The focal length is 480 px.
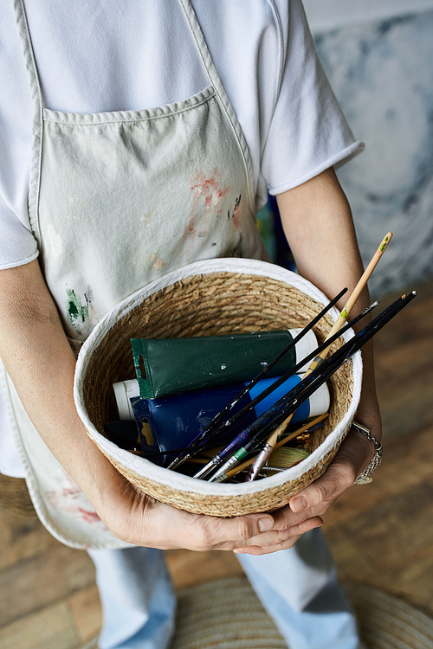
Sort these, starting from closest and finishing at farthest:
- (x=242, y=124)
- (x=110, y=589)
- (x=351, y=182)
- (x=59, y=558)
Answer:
(x=242, y=124)
(x=110, y=589)
(x=59, y=558)
(x=351, y=182)

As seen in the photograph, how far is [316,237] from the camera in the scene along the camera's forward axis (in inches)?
21.2

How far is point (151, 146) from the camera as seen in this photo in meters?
0.43

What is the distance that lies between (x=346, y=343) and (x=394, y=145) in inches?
37.0

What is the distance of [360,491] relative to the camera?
1062 millimetres

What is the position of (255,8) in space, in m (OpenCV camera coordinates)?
(0.03, -0.28, 0.42)

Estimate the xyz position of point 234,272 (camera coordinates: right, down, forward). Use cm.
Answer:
(2, -6, 53)

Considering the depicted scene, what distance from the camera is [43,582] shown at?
38.1 inches

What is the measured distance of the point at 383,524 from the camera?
3.31 feet

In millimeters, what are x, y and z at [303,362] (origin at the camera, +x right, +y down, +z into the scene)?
(77, 33, 425)

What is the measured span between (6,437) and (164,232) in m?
0.34

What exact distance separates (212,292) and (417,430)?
842mm

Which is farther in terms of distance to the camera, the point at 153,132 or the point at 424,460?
the point at 424,460

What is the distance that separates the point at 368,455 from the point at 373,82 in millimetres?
905

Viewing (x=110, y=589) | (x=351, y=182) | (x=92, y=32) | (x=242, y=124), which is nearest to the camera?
(x=92, y=32)

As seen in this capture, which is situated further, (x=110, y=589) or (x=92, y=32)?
(x=110, y=589)

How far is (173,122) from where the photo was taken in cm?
43

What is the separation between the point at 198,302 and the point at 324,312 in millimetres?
160

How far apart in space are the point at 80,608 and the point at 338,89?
118 cm

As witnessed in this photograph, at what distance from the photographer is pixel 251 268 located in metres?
0.52

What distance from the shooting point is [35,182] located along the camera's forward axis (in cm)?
40

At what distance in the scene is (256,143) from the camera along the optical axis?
477 millimetres

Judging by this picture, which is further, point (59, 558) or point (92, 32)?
point (59, 558)
